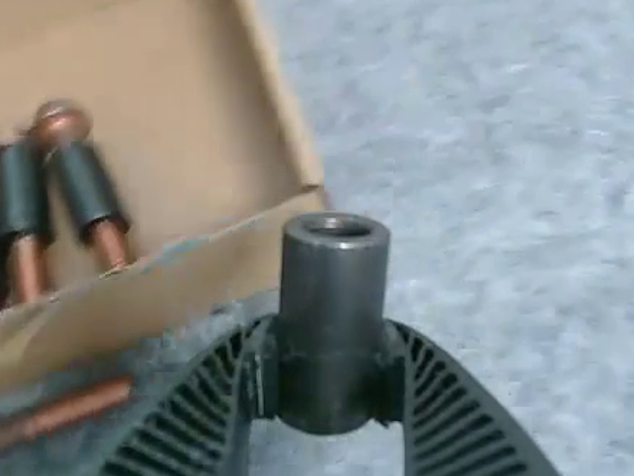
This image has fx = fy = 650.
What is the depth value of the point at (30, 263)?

22.5 centimetres

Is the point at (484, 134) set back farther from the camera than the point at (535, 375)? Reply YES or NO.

YES

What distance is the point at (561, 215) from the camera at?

20.9 centimetres

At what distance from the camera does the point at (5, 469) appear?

21.0 centimetres

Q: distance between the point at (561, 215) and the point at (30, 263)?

17.7 centimetres

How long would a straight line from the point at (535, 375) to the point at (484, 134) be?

8.6 centimetres

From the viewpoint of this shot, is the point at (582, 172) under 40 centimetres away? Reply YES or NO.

YES

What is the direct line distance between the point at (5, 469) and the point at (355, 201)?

13.7 centimetres

